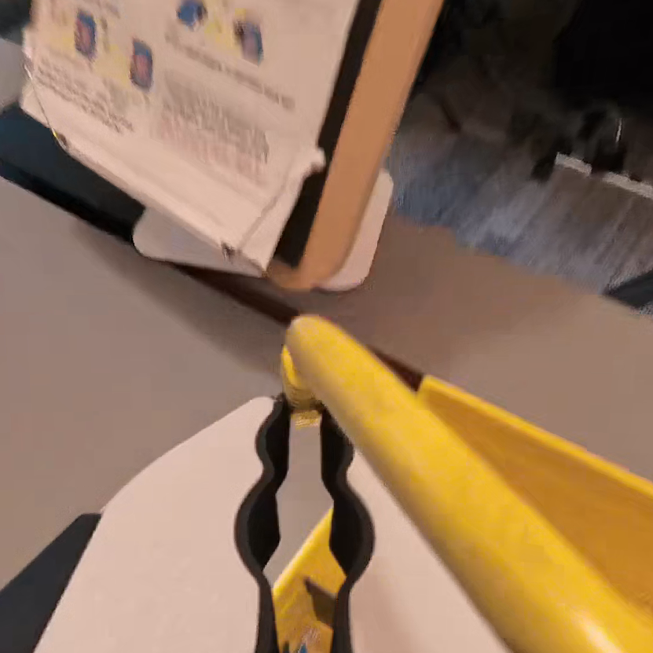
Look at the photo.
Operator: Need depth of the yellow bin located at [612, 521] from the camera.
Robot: I'd say 368 millimeters.
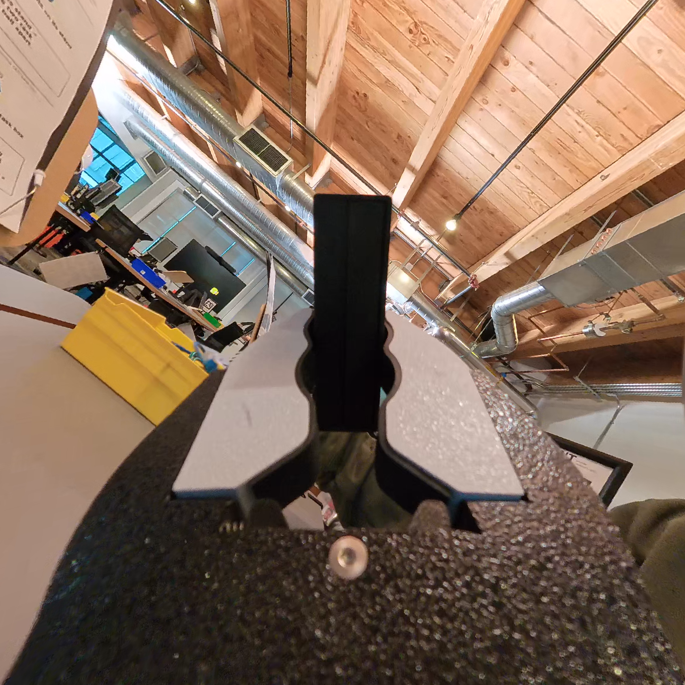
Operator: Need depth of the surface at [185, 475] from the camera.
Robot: I'd say 66 millimeters.
